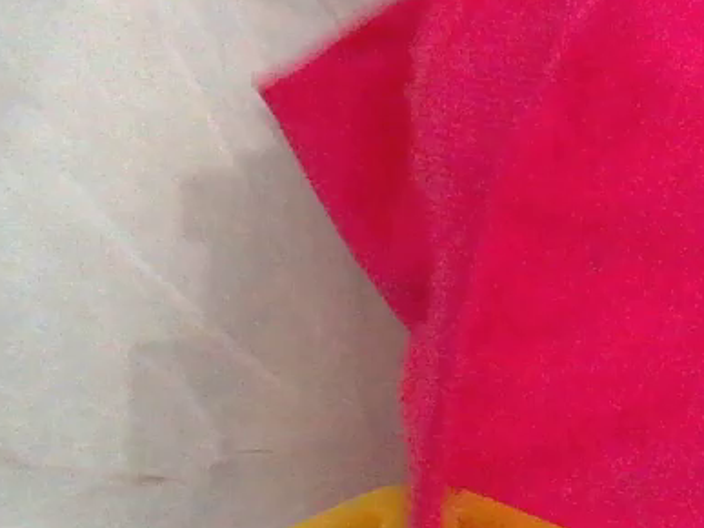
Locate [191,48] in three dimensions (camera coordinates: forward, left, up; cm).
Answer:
(12.5, 2.7, 3.7)

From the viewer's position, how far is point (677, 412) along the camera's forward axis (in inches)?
5.14

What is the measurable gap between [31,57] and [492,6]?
0.255 feet

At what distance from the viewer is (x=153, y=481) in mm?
129

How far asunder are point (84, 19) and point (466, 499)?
9.8 centimetres

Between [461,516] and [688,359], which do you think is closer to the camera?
[461,516]

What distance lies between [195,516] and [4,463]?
33mm

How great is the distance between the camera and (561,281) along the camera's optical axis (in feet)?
0.415

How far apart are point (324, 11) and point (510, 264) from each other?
56 mm

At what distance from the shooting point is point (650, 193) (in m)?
0.127

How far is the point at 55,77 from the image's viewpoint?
0.123m

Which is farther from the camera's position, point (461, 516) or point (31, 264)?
point (31, 264)

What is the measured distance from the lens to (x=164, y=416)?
0.421ft

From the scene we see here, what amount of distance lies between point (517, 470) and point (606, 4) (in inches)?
3.40

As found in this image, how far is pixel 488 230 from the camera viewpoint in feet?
0.406

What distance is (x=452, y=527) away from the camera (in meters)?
0.077

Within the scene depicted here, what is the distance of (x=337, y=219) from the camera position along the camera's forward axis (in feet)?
0.413

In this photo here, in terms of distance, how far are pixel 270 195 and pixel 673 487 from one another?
93mm

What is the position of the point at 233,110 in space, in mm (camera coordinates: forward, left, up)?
(126, 20, 27)

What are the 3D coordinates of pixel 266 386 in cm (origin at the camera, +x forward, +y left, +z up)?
(13.0, 1.5, -2.2)
